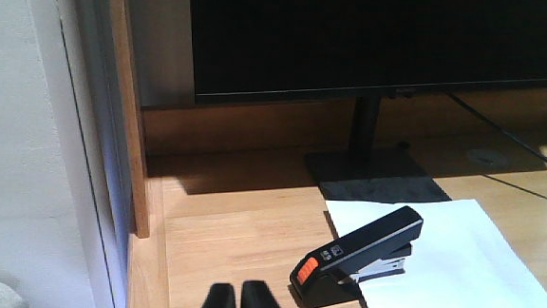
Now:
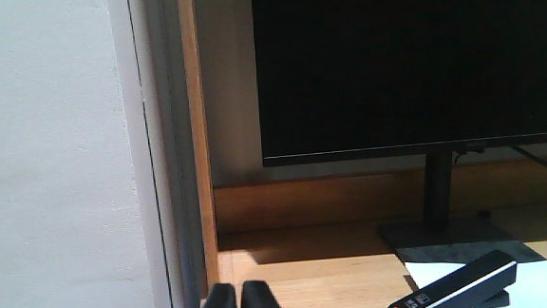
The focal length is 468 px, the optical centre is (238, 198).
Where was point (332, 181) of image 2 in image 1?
[265, 108]
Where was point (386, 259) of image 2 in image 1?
[309, 193]
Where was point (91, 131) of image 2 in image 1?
[0, 65]
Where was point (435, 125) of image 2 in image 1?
[369, 70]
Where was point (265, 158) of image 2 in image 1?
[197, 94]
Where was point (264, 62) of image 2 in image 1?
out of view
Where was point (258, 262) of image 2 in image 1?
[188, 192]
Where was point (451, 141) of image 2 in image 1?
[382, 86]
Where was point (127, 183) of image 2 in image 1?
[46, 123]
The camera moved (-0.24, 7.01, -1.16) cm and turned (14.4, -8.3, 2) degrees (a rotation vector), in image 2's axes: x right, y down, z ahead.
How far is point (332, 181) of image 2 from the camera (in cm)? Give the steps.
In image 1: (265, 108)
Lens distortion: small
Corrected for the turn = (265, 108) rotated by (-14.4, 8.3, -2) degrees = (332, 224)
Shift in y = 224 - 181 = 43 px
Pixels from centre = 224 - 198 = 26 px
Depth = (focal length * move down - pixels from centre * move ahead) / shift = (468 * 7.01 - 26 * (-1.16)) / 43 = (3280.68 - (-30.16)) / 43 = 3310.84 / 43 = 77.0 cm
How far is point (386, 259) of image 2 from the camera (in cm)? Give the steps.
In image 1: (309, 193)
Lens distortion: small
Corrected for the turn = (309, 193) rotated by (-14.4, 8.3, -2) degrees = (386, 311)
Shift in y = 311 - 259 = 52 px
Pixels from centre = 311 - 198 = 113 px
Depth = (focal length * move down - pixels from centre * move ahead) / shift = (468 * 7.01 - 113 * (-1.16)) / 52 = (3280.68 - (-131.08)) / 52 = 3411.76 / 52 = 65.6 cm
